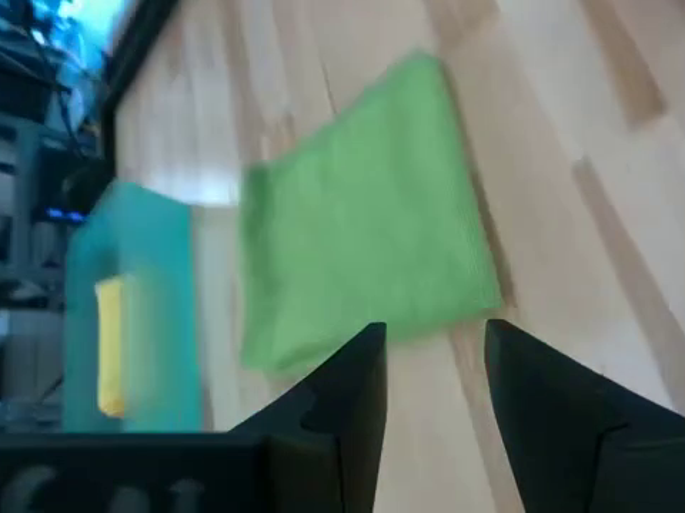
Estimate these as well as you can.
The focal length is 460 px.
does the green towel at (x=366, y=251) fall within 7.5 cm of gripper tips no
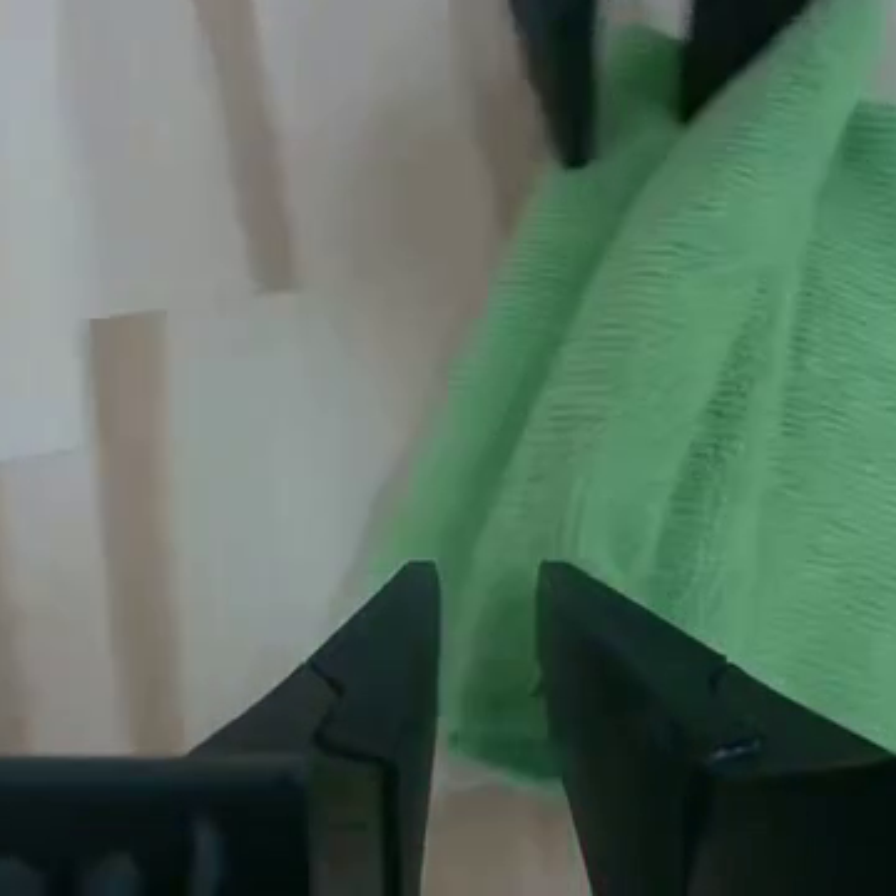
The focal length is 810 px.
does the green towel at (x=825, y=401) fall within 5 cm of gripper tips no
